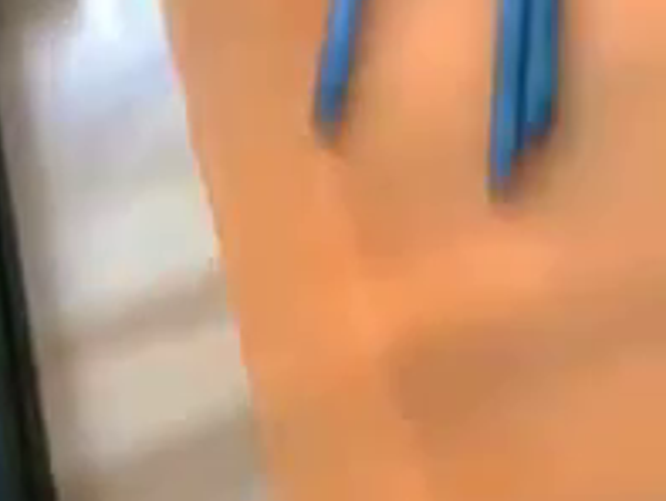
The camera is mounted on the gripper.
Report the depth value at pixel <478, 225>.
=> Estimated at 28.7 centimetres.
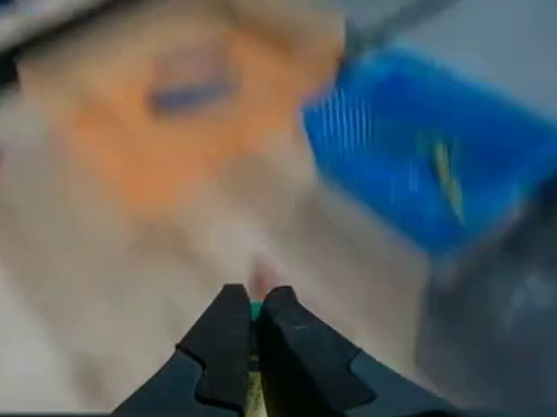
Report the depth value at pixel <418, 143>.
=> Estimated at 43.3 centimetres.
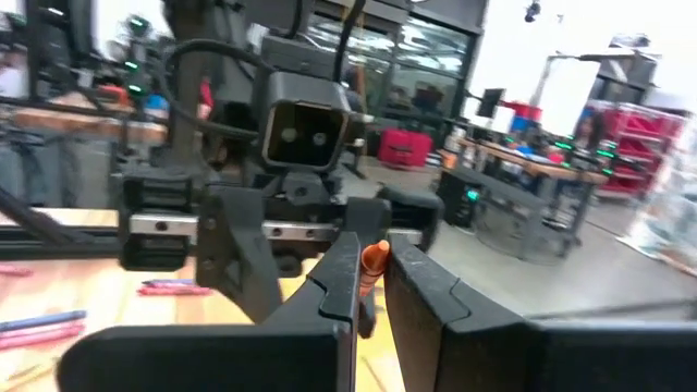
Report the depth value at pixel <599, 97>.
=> Estimated at 414.1 centimetres.
